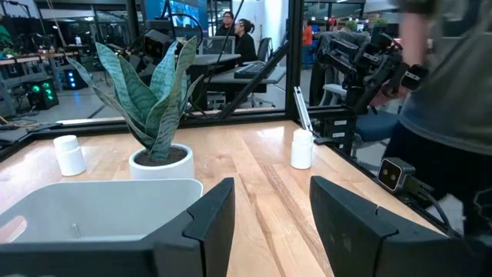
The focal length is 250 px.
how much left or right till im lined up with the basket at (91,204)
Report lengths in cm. left by 20.2 cm
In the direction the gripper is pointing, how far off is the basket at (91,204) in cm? 16.1 cm
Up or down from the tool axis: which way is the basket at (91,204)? down
